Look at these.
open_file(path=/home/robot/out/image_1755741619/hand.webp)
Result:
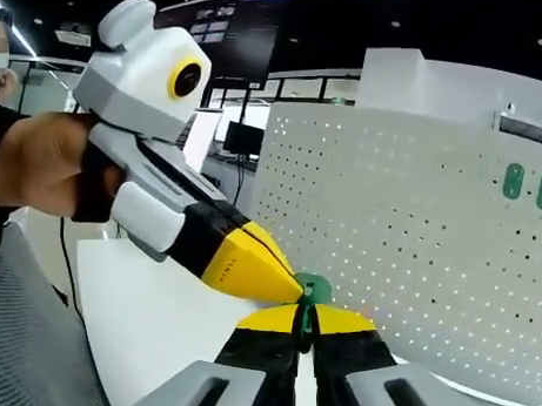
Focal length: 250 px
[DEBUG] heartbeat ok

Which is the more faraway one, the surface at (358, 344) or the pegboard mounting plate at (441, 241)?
pegboard mounting plate at (441, 241)

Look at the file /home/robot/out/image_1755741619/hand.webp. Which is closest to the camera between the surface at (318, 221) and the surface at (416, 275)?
surface at (416, 275)

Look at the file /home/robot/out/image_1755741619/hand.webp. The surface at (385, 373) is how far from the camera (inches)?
2.0

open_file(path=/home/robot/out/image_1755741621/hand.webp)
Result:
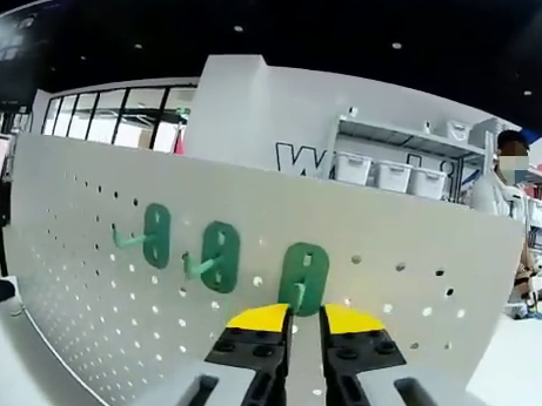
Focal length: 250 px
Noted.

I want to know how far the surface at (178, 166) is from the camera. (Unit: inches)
6.0

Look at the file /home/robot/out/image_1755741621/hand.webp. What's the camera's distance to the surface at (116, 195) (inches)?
6.7

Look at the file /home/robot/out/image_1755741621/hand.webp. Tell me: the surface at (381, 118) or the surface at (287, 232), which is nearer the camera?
surface at (287, 232)

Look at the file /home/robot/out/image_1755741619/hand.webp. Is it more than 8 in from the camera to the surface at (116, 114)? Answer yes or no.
no

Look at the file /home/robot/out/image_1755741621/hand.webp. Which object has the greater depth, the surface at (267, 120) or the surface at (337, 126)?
surface at (267, 120)

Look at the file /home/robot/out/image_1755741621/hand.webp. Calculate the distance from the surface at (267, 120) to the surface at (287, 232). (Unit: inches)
105.4

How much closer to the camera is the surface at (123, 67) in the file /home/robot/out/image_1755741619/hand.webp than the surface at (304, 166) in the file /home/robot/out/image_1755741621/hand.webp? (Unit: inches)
97.3

